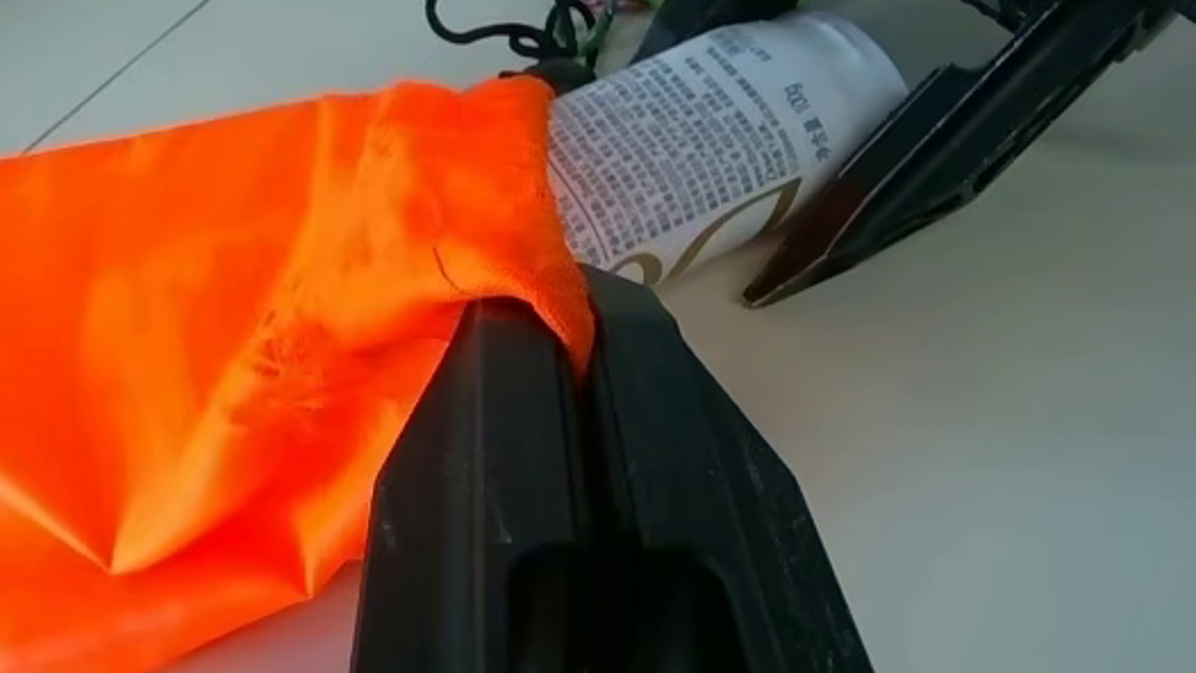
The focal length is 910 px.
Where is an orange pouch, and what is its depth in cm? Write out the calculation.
Location: (130, 367)
Opposite edges: (91, 143), (188, 654)
Apparent size = sqrt((188 - 91)^2 + (654 - 143)^2) = 520 px
Physical size ≈ 9.3 cm
Depth = focal length * physical size / apparent size = 910 * 9.3 / 520 = 16.3 cm
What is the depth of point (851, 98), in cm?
16.4
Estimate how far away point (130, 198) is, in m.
0.164
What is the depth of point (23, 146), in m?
0.277
